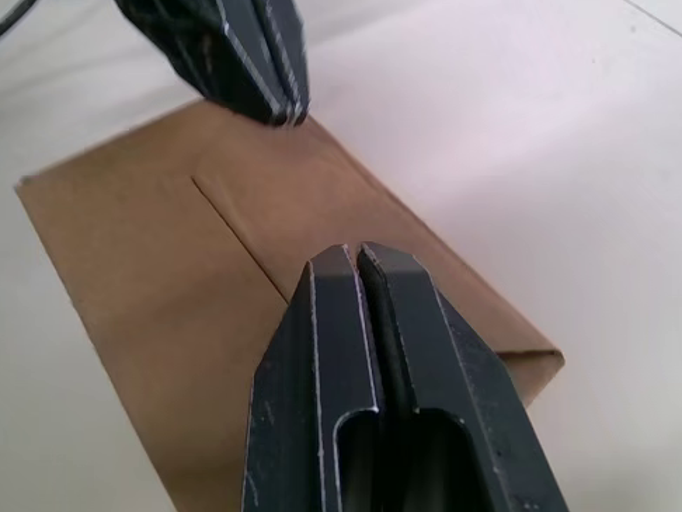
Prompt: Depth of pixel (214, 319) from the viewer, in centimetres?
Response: 10.9

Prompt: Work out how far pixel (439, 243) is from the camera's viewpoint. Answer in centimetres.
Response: 12.5

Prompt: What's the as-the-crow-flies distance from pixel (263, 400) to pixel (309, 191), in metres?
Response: 0.072

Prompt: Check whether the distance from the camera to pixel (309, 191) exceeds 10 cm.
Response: Yes.

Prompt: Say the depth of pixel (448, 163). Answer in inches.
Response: 7.6

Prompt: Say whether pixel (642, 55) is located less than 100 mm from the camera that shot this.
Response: No.

